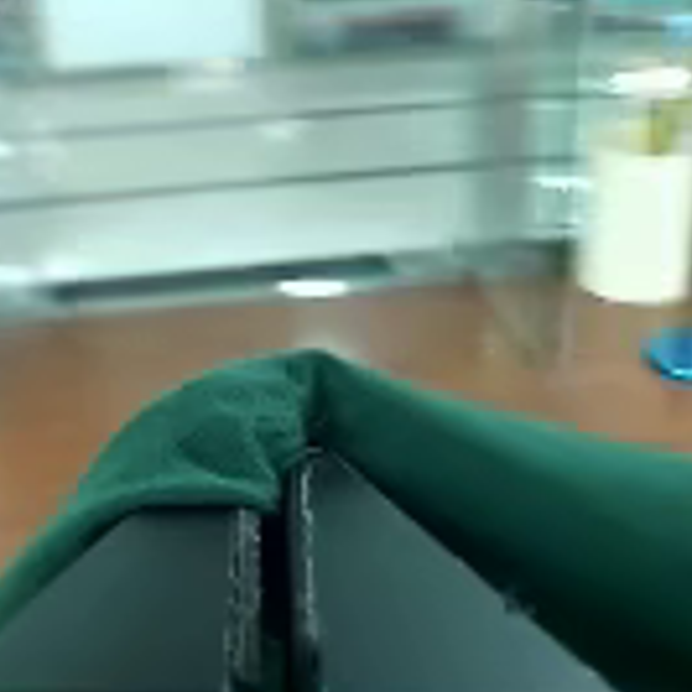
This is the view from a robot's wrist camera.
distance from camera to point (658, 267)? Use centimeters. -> 155.3cm
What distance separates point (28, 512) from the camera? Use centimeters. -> 118.8cm
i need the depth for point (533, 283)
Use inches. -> 61.7in
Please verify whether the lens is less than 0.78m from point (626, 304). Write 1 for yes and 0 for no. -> 0
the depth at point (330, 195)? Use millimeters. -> 1607mm
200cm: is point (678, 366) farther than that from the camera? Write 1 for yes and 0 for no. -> 0
